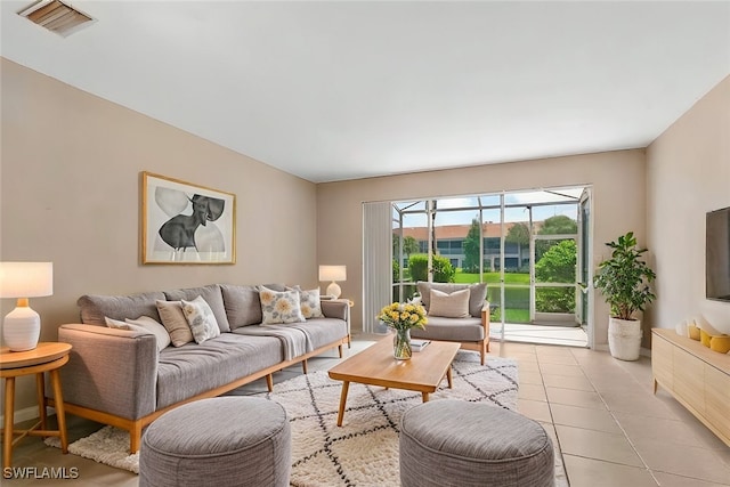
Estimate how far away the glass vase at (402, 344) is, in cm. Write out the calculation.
Endpoints: (401, 329), (403, 360)
Real size ≈ 25.3 cm
Size in the image = √((403 - 401)² + (360 - 329)²) = 31 px
Focal length ≈ 370 px
Depth = focal length · real size / size in the image = 370 · 25.3 / 31 = 302.0 cm
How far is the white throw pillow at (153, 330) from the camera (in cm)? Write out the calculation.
Endpoints: (126, 318), (163, 350)
Real size ≈ 38.1 cm
Size in the image = √((163 - 126)² + (350 - 318)²) = 49 px
Depth = focal length · real size / size in the image = 370 · 38.1 / 49 = 287.7 cm
